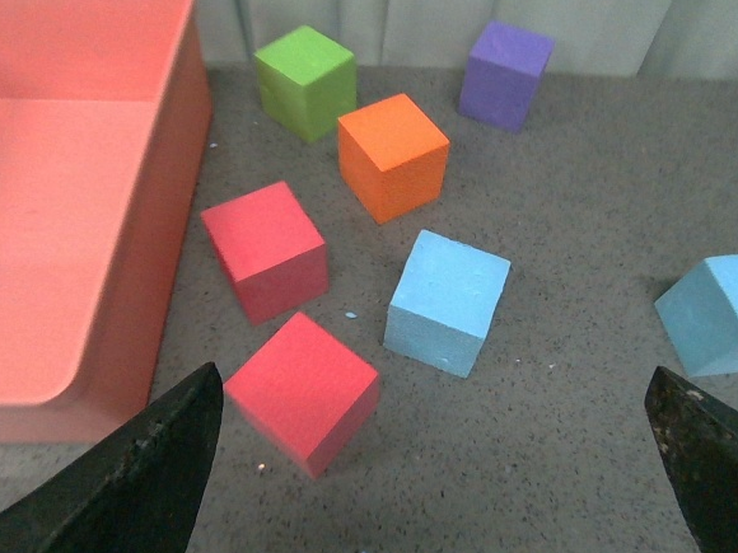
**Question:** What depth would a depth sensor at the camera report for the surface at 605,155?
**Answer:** Estimated at 45.6 centimetres.

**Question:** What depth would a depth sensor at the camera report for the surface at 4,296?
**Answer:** Estimated at 35.3 centimetres.

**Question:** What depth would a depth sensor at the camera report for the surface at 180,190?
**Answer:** Estimated at 36.9 centimetres.

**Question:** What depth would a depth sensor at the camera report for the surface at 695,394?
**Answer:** Estimated at 8.8 centimetres.

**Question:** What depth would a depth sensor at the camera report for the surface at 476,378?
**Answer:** Estimated at 33.0 centimetres.

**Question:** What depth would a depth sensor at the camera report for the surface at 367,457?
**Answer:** Estimated at 30.0 centimetres.

